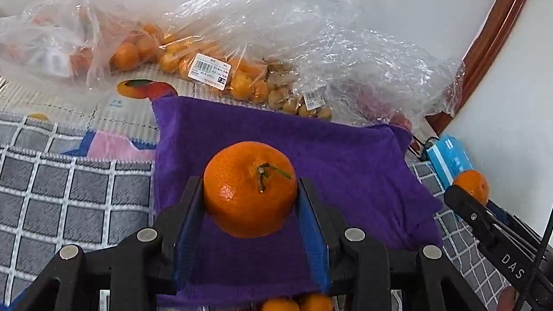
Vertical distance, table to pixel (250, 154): 0.146 m
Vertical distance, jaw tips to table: 0.121 m
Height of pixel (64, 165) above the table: 0.000 m
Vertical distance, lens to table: 0.228 m
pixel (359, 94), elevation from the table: 0.060 m
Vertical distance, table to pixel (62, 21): 0.111 m
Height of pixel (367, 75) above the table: 0.094 m
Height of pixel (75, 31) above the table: 0.103 m
